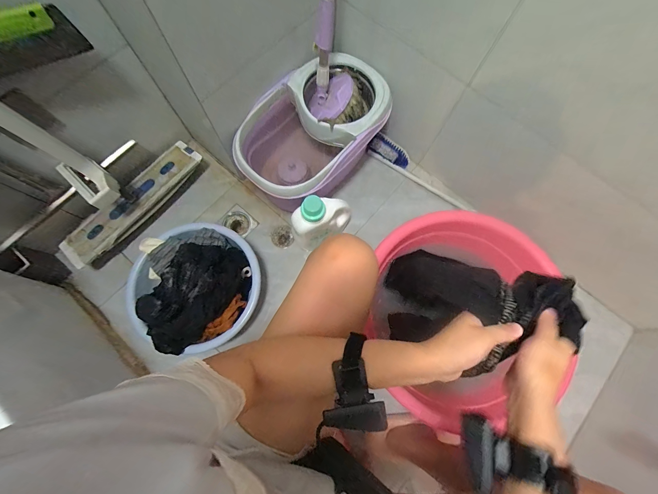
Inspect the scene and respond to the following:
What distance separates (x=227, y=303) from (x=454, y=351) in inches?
20.77

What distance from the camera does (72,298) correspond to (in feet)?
2.188

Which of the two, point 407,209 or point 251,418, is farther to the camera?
point 407,209

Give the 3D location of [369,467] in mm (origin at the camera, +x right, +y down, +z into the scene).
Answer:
(93, 505, 648)

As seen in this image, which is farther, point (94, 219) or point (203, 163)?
point (203, 163)

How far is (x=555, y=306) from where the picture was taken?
0.343 meters

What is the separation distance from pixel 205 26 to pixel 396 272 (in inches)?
26.05

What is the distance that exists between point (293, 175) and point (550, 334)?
0.647 metres

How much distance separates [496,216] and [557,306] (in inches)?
21.60

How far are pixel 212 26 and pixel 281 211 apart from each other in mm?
443

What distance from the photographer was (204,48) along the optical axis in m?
0.552

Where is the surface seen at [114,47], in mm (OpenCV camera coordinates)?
(-428, -399, 563)

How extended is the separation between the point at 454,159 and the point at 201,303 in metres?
0.760

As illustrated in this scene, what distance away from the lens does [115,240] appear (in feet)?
2.381

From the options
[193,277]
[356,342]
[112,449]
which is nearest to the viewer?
[112,449]

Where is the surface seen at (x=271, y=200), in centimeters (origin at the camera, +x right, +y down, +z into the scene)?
(-17.4, -13.9, 85.0)

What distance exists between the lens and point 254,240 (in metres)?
0.811

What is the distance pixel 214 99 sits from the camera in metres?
0.619

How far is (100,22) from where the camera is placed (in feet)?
1.775

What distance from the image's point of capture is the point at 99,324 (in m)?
0.719

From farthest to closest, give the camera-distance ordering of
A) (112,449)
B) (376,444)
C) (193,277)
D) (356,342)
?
(376,444)
(193,277)
(356,342)
(112,449)

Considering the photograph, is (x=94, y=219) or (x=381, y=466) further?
(x=94, y=219)

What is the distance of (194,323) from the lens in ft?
2.071
